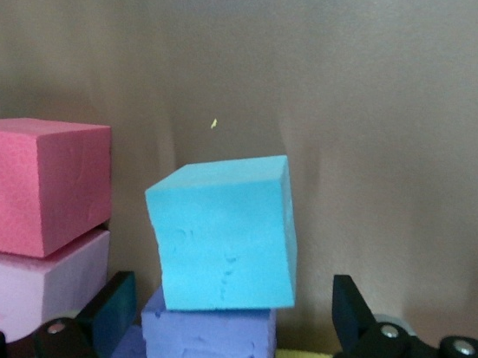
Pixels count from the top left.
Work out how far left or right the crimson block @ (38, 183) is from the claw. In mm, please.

Roughly 89 mm left for the crimson block @ (38, 183).

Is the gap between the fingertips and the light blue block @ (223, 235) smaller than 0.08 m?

Yes.

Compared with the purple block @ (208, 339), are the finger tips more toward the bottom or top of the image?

The finger tips are closer to the top edge than the purple block @ (208, 339).

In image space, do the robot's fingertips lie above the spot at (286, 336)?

Yes.

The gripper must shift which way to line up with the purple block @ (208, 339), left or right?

It's left for the purple block @ (208, 339).

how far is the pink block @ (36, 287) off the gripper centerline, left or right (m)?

Close to 0.097 m left.

